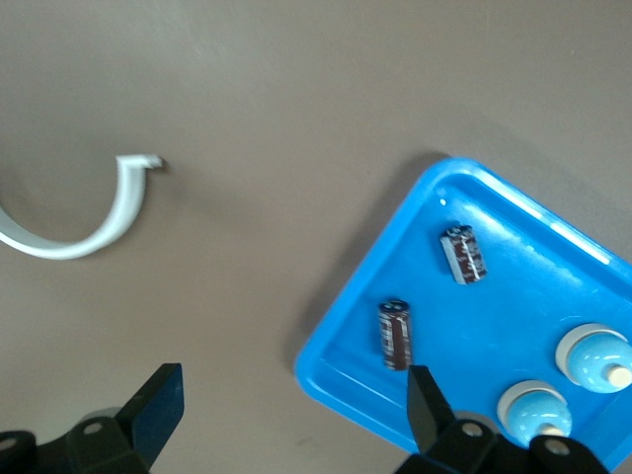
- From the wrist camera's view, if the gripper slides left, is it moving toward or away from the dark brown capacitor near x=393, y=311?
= away from
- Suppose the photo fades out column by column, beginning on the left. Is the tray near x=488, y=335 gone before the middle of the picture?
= no
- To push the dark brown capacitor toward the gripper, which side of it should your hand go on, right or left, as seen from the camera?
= right
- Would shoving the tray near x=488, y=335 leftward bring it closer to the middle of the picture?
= yes
